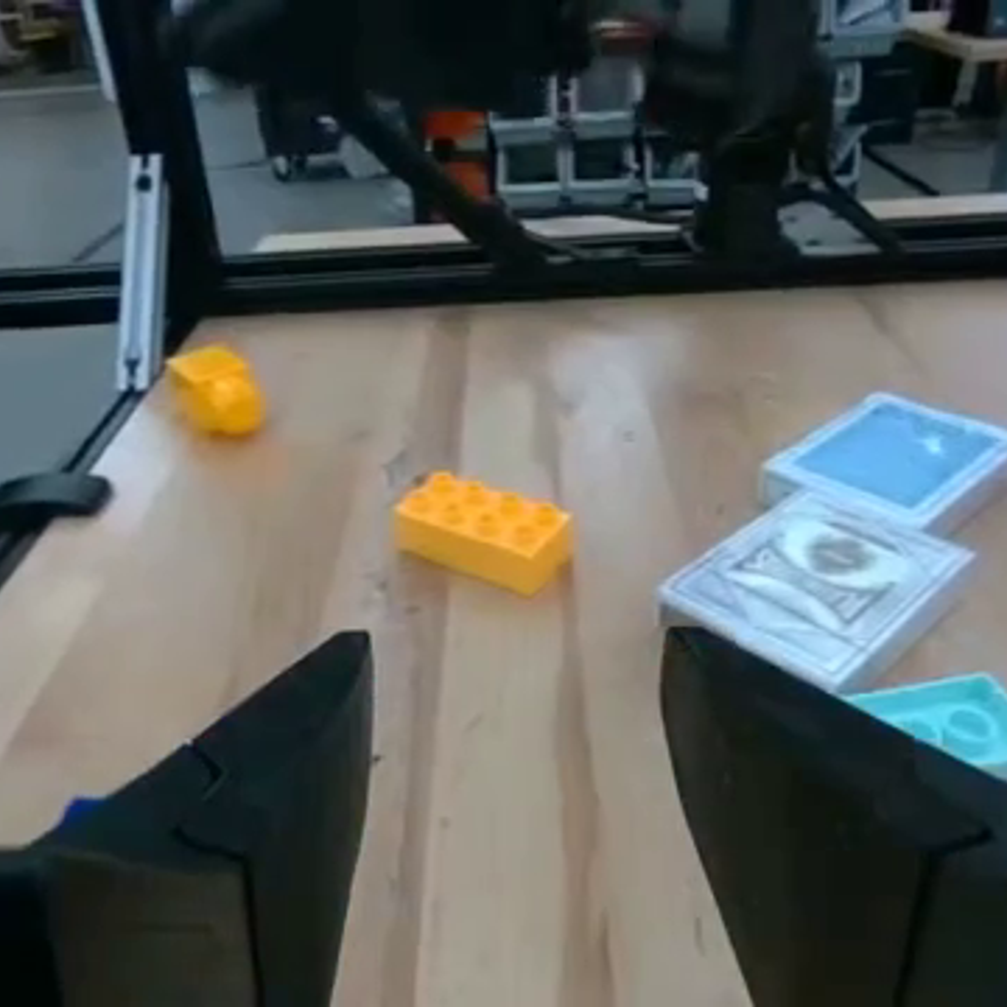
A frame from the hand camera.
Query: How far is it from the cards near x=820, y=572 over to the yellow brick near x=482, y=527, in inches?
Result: approximately 4.6 in
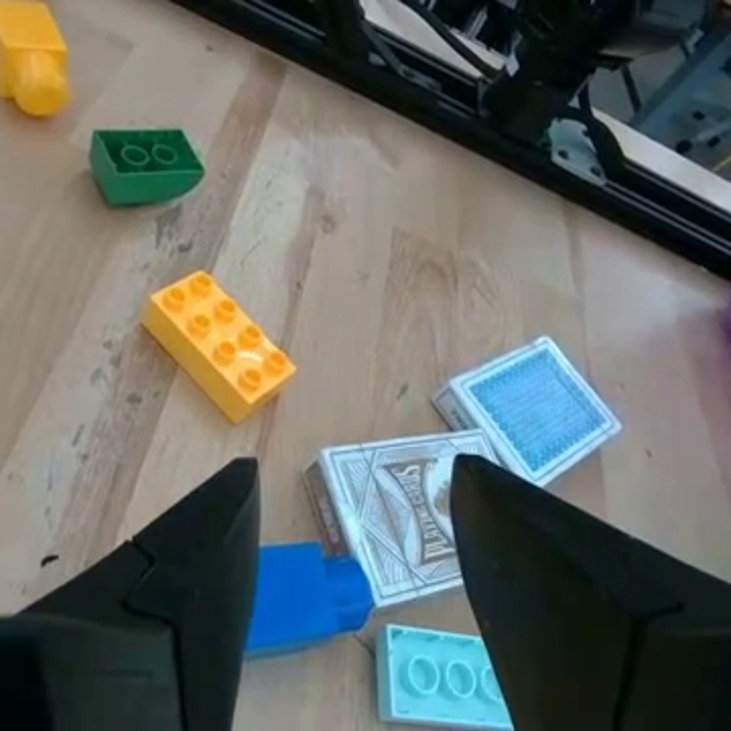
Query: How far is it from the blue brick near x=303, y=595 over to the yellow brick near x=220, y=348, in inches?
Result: approximately 4.1 in
